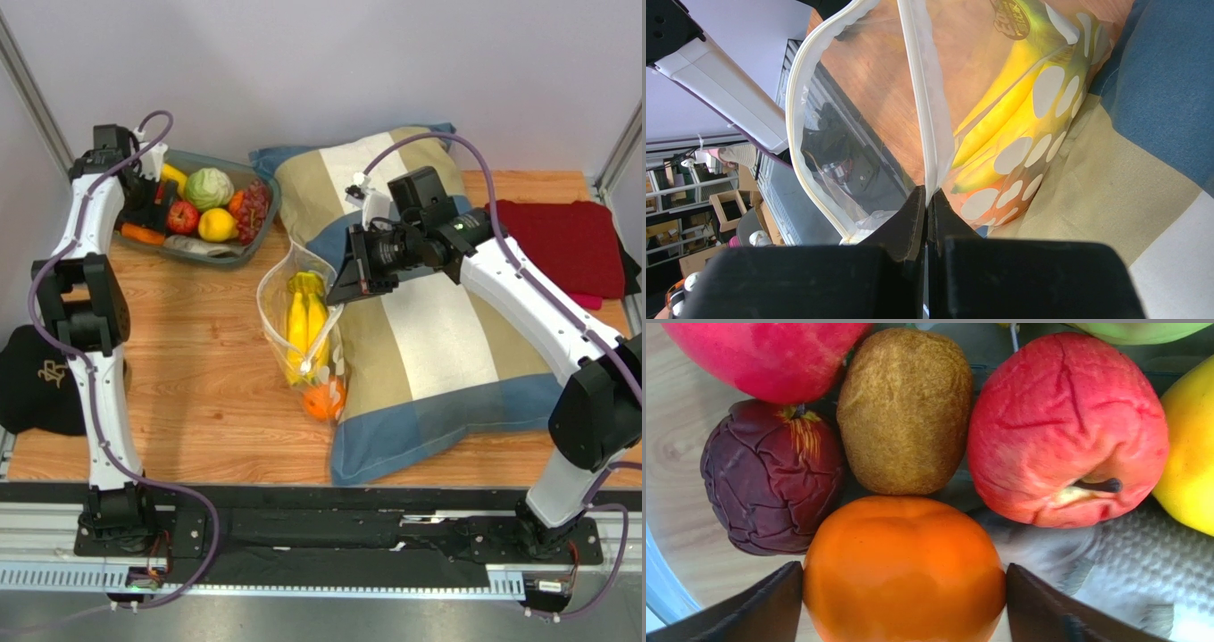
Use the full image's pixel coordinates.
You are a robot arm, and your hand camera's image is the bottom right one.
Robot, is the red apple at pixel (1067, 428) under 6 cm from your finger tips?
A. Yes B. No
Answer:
B. No
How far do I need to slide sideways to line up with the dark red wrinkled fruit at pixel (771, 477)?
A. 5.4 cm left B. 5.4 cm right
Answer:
A. 5.4 cm left
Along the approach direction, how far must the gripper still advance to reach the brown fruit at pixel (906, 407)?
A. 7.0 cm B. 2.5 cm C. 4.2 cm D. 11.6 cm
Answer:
C. 4.2 cm
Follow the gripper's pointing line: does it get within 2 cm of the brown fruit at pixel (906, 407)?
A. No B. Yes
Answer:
A. No
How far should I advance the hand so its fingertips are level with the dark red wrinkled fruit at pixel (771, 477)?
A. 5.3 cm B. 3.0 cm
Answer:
B. 3.0 cm
